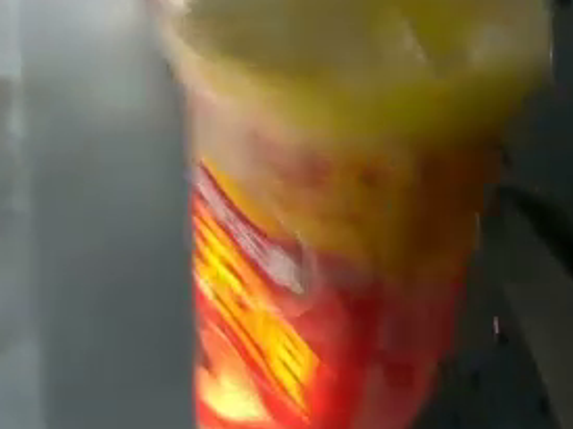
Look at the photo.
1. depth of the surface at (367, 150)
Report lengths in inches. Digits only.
4.7
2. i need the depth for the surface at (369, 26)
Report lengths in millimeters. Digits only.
129
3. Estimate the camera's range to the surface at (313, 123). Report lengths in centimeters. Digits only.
11.7
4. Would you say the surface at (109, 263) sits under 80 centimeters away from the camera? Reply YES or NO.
YES.
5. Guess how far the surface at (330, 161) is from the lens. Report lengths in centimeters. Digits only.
12.2
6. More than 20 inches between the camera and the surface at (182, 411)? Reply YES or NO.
NO.
